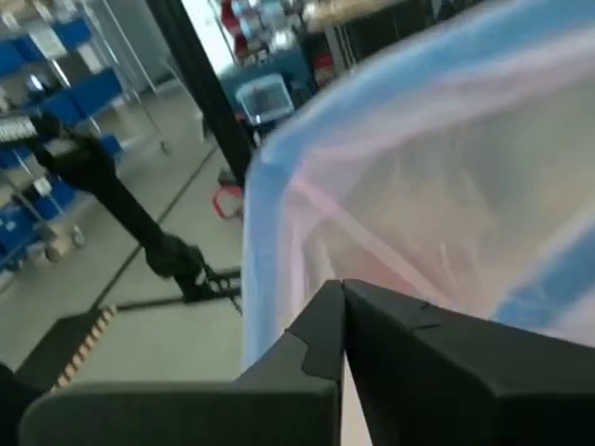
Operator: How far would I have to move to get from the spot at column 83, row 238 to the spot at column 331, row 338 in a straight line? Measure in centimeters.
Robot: 395 cm
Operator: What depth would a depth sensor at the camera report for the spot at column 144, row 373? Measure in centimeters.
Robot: 193 cm
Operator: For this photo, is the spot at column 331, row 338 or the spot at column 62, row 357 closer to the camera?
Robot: the spot at column 331, row 338
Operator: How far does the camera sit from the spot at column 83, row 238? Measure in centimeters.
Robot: 354 cm
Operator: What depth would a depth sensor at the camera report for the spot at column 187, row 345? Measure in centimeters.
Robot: 199 cm
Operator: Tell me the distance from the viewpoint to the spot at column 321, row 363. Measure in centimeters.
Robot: 6 cm
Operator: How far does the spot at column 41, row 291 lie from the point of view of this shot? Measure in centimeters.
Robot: 304 cm
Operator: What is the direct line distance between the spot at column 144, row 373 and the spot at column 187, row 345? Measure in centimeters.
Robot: 24 cm
